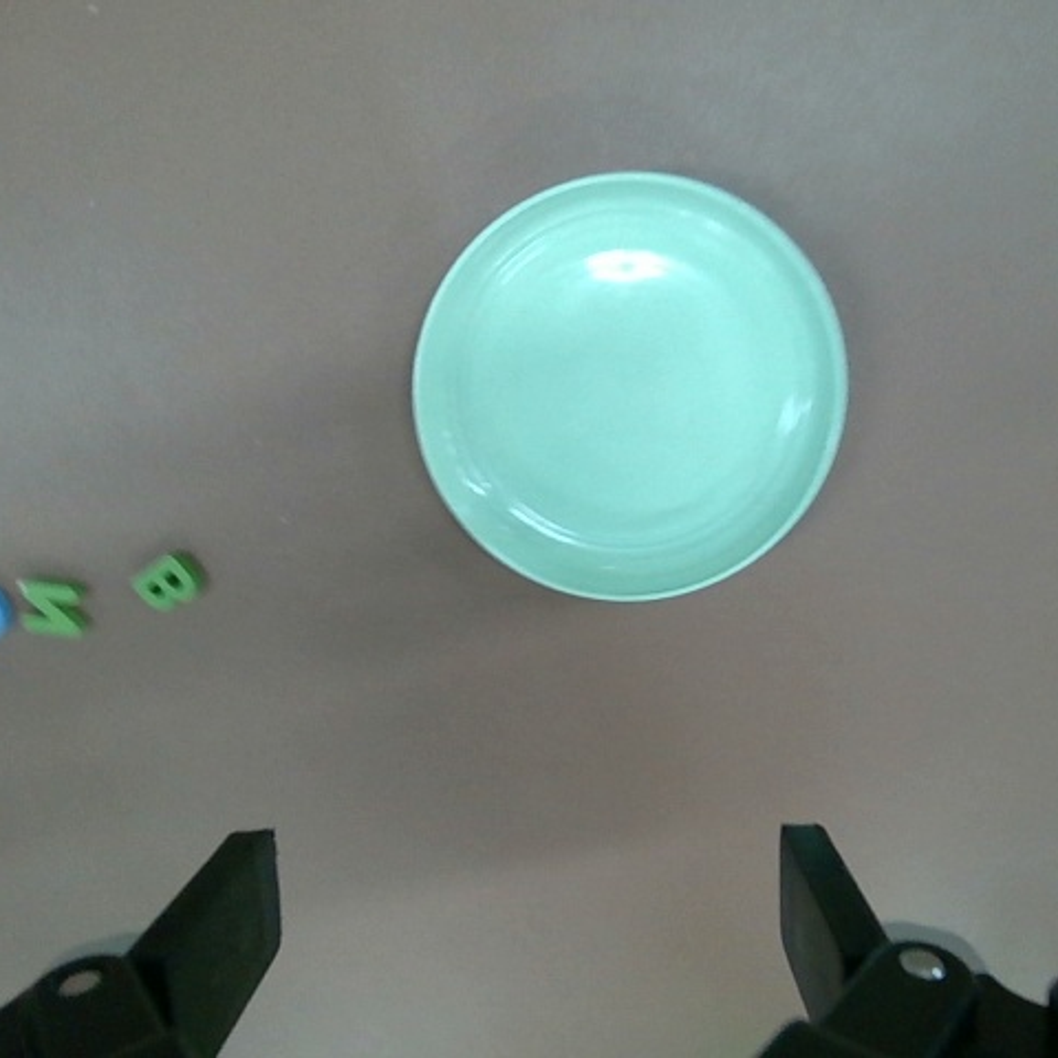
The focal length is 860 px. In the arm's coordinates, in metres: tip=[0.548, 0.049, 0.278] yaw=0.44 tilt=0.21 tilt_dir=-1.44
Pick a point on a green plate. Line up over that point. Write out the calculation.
Green plate: at (629, 384)
Where the gripper would land: (593, 477)
Error right in the picture ≈ 0.017 m
Error up in the picture ≈ 0.046 m
Picture right, in the arm's axes = (cos(yaw), sin(yaw)) = (cos(0.44), sin(0.44)) = (0.905, 0.426)
Picture up, in the arm's axes = (-sin(yaw), cos(yaw)) = (-0.426, 0.905)
Move = error right × picture right + error up × picture up = 0.017 × (0.905, 0.426) + 0.046 × (-0.426, 0.905) = (-0.004, 0.049) m
Goal = tip + move = (0.548, 0.049) + (-0.004, 0.049) = (0.544, 0.098) m
Distance to move = √((-0.004)² + 0.049²) = 0.049 m
Already lined up (within 0.02 m)? 0.049 ≥ 0.02, so no
